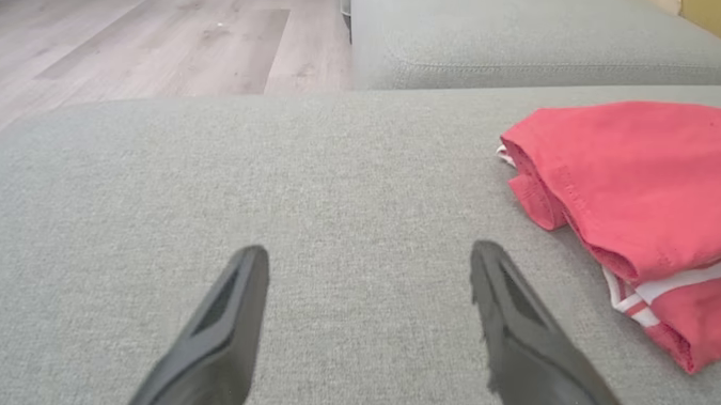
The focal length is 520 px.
Question: Give me the depth of pixel (x=75, y=343). Use millimetres.
Answer: 235

Question: Out of pixel (x=47, y=103) and pixel (x=390, y=68), which one is the farther away?
Answer: pixel (x=47, y=103)

Question: Where along the depth axis is pixel (x=561, y=59), counting from the camera? Use millimetres.
Answer: 703

Question: Give me the range from the camera to pixel (x=354, y=146). Use millimetres.
Answer: 378

Question: Between pixel (x=623, y=259) and pixel (x=168, y=48), how much farther out is the latter? Use millimetres.
Answer: 1647

